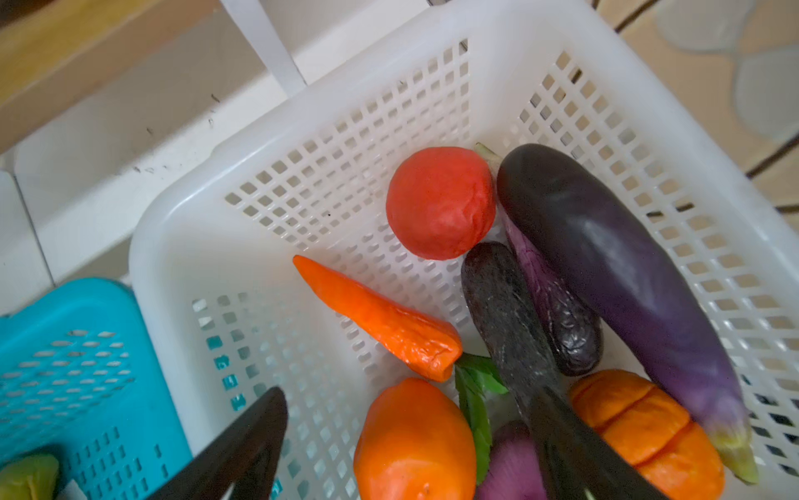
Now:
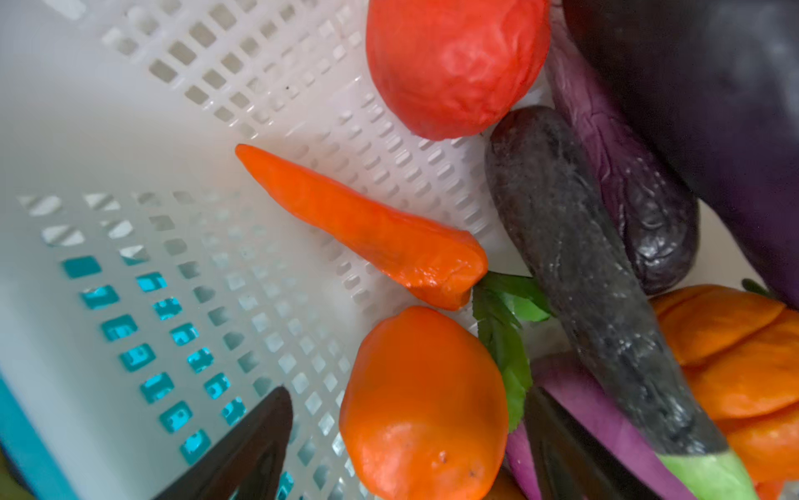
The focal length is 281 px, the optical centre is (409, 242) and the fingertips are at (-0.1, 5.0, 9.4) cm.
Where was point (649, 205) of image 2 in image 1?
[565, 312]
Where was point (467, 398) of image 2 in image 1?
[443, 446]
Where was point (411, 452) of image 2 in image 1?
[405, 484]
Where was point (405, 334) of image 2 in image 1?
[404, 398]
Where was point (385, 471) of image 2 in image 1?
[386, 497]
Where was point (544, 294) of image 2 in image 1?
[498, 371]
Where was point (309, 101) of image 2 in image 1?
[344, 227]
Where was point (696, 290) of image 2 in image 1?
[605, 373]
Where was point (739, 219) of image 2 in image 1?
[610, 327]
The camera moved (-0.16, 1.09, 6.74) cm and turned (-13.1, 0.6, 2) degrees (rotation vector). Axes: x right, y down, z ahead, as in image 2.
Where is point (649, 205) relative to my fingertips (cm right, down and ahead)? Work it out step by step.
Same point in image 1: (565, 312)
Lens distortion: small
Corrected for the turn = (565, 312) rotated by (13.1, -0.6, -2) degrees = (558, 241)
Parallax in x = 558 - 649 = -91 px
Pixels from centre = 558 - 409 = 149 px
Depth = (focal length * move right - pixels from centre * move ahead) / parallax = (281 * (-0.16) - 149 * 6.74) / (-91) = (-44.96 - 1004.26) / (-91) = -1049.22 / (-91) = 11.5 cm
Right of the camera = (x - centre x) * depth / focal length = (649 - 409) * 11.5 / 281 = 9.8 cm
Down from the camera = (y - centre y) * depth / focal length = (205 - 242) * 11.5 / 281 = -1.5 cm
From the fingertips = (right, down, depth) - fingertips = (9.8, -1.5, 11.5) - (-0.1, 5.0, 9.4) = (9.9, -6.5, 2.1) cm
Between the fingers? no
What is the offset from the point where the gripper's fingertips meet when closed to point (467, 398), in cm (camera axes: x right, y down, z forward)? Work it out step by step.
Same point in image 1: (443, 446)
Lens distortion: small, but non-square pixels can throw off triangulation
Depth ~ 10.4 cm
Right of the camera ~ 2.2 cm
Down from the camera ~ 5.4 cm
From the fingertips = (right, down, depth) - fingertips = (2.2, 5.4, 10.4) - (-0.1, 5.0, 9.4) = (2.3, 0.4, 1.0) cm
Between the fingers? maybe
